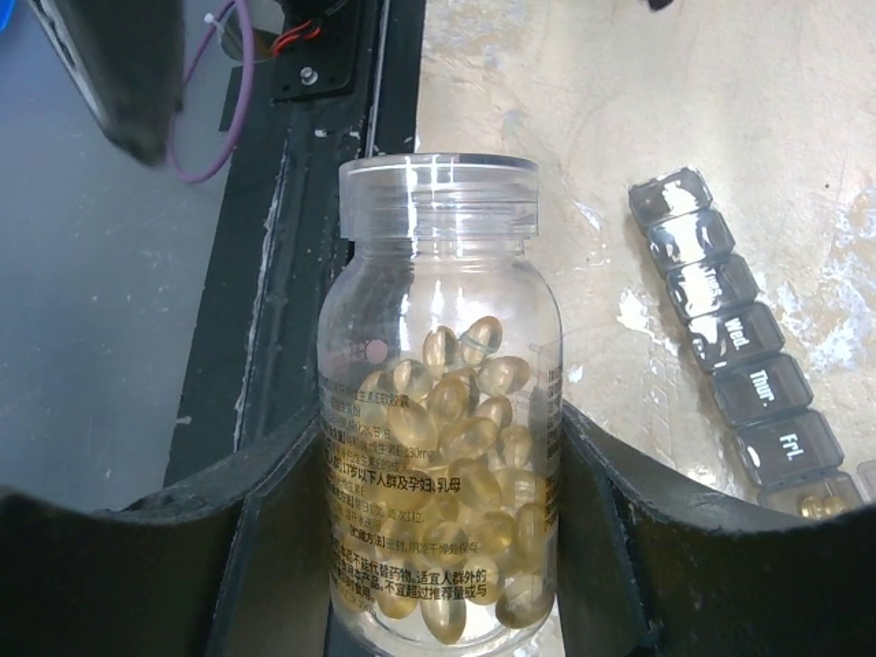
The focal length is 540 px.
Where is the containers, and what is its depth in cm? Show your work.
Position in the image: (739, 370)
Edge pixels: (700, 368), (780, 329)
Size in the image = sqrt((780 - 700)^2 + (368 - 329)^2) = 89 px
Physical size: about 4.2 cm
Depth = focal length * physical size / size in the image = 540 * 4.2 / 89 = 25.5 cm
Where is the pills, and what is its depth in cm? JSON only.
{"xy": [459, 507], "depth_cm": 9.6}
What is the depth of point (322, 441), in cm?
10.8
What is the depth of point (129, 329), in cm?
39.3
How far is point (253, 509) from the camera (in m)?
0.073
